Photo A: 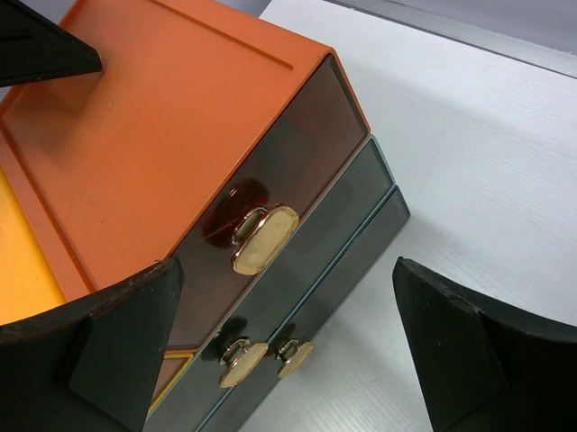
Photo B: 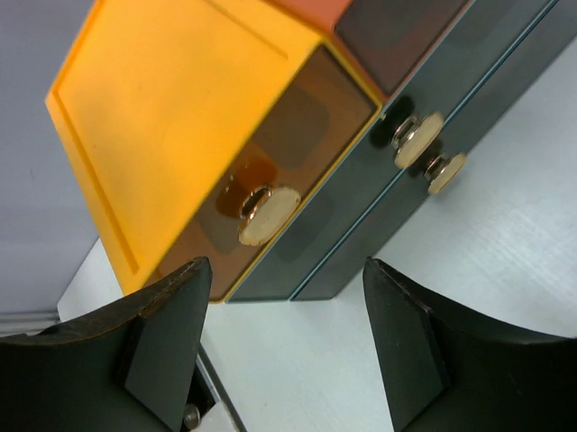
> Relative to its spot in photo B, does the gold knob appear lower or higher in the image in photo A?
lower
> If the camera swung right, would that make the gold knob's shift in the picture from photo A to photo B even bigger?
no
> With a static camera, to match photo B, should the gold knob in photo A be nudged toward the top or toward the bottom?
toward the top
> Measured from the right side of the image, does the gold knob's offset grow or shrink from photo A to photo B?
shrink
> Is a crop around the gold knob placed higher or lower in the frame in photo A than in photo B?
lower
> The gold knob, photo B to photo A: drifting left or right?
left
